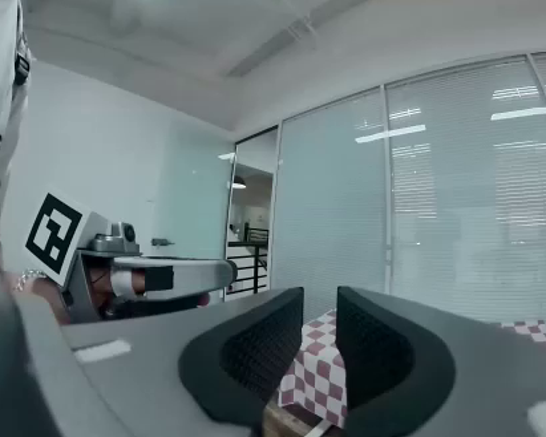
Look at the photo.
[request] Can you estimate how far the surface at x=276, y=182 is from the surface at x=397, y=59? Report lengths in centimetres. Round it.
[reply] about 159 cm
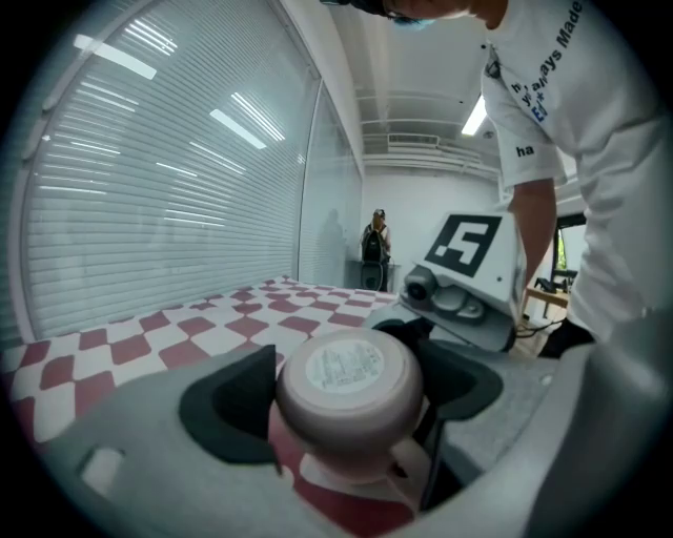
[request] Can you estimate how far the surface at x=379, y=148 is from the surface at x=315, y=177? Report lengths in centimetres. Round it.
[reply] about 274 cm
